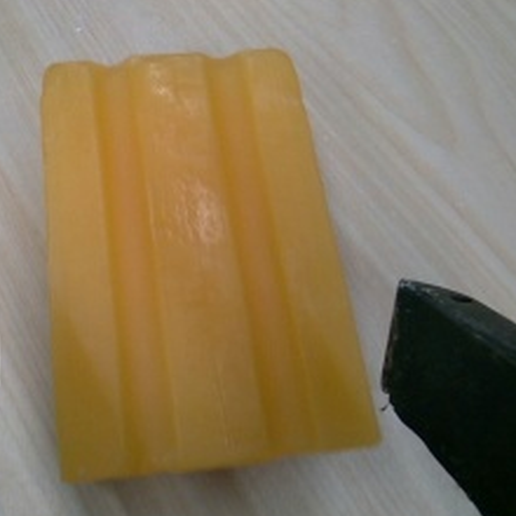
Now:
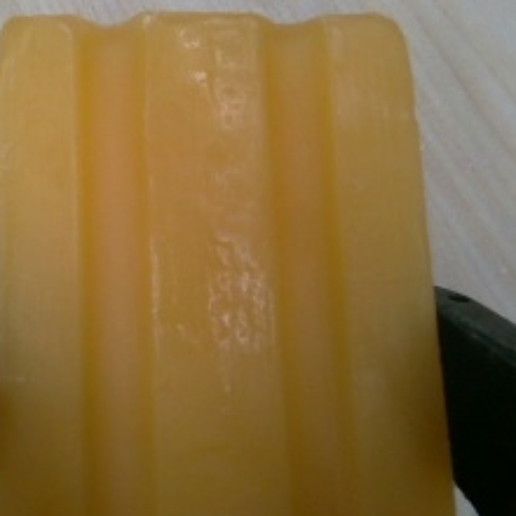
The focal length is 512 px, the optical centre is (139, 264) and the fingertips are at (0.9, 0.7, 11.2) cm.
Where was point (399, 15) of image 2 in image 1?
[300, 56]
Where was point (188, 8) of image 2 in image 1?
[157, 51]
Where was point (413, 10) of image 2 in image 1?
[310, 55]
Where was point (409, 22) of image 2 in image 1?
[308, 62]
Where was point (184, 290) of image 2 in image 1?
[169, 208]
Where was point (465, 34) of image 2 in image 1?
[346, 67]
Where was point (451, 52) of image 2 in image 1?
[339, 79]
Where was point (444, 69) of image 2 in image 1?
[335, 89]
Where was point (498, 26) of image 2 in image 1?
[367, 61]
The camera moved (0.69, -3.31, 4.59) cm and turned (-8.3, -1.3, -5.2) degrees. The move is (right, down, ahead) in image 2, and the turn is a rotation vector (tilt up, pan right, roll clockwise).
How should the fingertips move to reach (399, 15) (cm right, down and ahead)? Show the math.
Match in image 1: (300, 56)
Lens distortion: small
Corrected for the turn = (300, 56) rotated by (8.3, 1.3, 5.2) degrees = (348, -21)
Disparity in x = 348 - 399 = -51 px
Pixels from centre = 348 - 139 = 209 px
Depth = (focal length × move right - pixels from centre × move ahead) / disparity = (512 × 0.69 - 209 × 4.59) / (-51) = (353.28 - 959.31) / (-51) = -606.03 / (-51) = 11.9 cm
Right of the camera = (x - centre x) × depth / focal length = (399 - 139) × 11.9 / 512 = 6.0 cm
Down from the camera = (y - centre y) × depth / focal length = (15 - 264) × 11.9 / 512 = -5.8 cm
From the fingertips = (right, down, depth) - fingertips = (6.0, -5.8, 11.9) - (0.9, 0.7, 11.2) = (5.1, -6.5, 0.7) cm
If I closed now, would that point be between the fingertips? no
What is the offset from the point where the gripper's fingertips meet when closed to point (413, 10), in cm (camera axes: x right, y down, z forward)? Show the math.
Match in image 1: (310, 55)
Lens distortion: small
Corrected for the turn = (310, 55) rotated by (8.3, 1.3, 5.2) degrees = (359, -21)
Disparity in x = 359 - 413 = -54 px
Pixels from centre = 359 - 139 = 220 px
Depth = (focal length × move right - pixels from centre × move ahead) / disparity = (512 × 0.69 - 220 × 4.59) / (-54) = (353.28 - 1009.8) / (-54) = -656.52 / (-54) = 12.2 cm
Right of the camera = (x - centre x) × depth / focal length = (413 - 139) × 12.2 / 512 = 6.5 cm
Down from the camera = (y - centre y) × depth / focal length = (10 - 264) × 12.2 / 512 = -6.1 cm
From the fingertips = (right, down, depth) - fingertips = (6.5, -6.1, 12.2) - (0.9, 0.7, 11.2) = (5.6, -6.8, 1.0) cm
If I closed now, would that point be between the fingertips? no
